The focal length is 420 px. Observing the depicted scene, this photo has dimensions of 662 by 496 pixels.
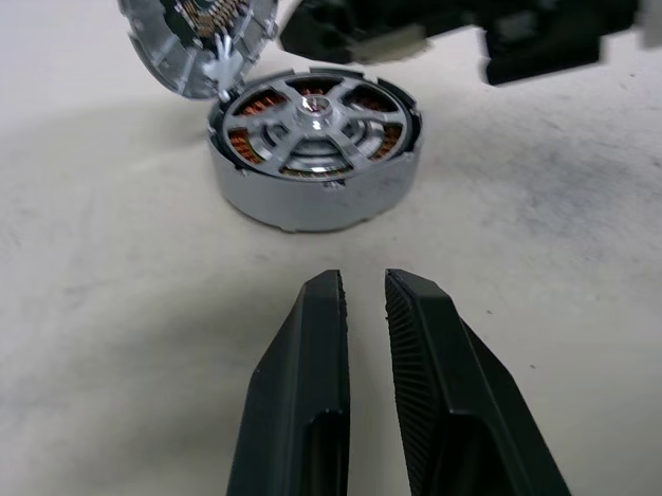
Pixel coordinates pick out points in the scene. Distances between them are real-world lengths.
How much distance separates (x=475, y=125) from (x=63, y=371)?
0.678 feet

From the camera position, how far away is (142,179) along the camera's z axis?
184 mm

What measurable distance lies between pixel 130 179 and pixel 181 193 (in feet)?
0.085

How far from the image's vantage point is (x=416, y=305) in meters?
0.076

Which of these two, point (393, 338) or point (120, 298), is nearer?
point (393, 338)

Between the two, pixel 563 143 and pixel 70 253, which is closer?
pixel 70 253

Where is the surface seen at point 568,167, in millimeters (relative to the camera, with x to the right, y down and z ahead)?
(109, -37, 191)

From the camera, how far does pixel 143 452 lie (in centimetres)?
10.8

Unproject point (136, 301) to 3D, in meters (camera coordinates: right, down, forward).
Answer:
(-0.065, 0.018, 0.140)

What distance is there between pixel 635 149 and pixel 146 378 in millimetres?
233

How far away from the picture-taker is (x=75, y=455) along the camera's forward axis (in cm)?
10.7

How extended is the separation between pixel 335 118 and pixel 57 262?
120mm

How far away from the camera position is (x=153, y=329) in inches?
5.23

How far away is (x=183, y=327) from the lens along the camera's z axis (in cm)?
13.3

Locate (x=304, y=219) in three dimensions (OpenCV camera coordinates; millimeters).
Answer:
(-10, -11, 155)

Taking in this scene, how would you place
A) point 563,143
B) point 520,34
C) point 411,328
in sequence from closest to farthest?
point 411,328 < point 520,34 < point 563,143

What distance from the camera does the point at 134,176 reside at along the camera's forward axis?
18.5 centimetres

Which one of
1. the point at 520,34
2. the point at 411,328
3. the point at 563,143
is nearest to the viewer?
the point at 411,328

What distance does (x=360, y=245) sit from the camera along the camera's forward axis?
159 millimetres

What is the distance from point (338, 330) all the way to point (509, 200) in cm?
13.4

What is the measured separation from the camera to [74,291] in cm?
14.2

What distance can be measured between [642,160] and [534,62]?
0.116 m

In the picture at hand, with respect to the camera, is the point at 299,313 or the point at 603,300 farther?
the point at 603,300
